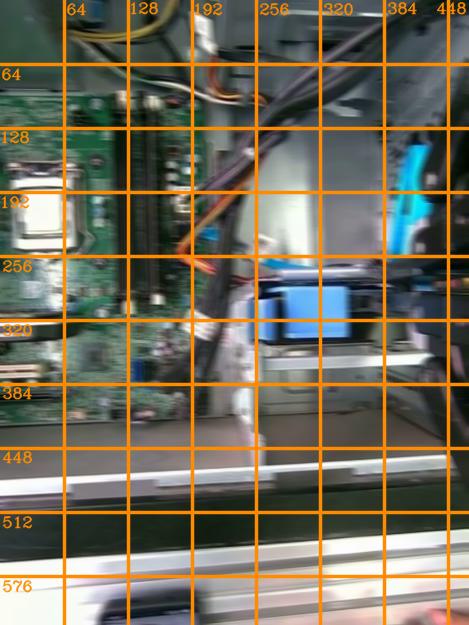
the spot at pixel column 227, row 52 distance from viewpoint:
23.0 cm
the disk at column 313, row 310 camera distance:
15.8 cm
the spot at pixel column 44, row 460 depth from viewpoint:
21.3 cm
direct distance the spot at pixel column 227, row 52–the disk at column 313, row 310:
17.5 cm
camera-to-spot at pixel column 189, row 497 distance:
13.9 cm
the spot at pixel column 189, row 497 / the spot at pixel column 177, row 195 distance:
21.3 cm
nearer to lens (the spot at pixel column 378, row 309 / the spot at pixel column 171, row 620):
The spot at pixel column 378, row 309
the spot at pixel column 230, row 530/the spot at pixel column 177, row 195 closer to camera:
The spot at pixel column 230, row 530
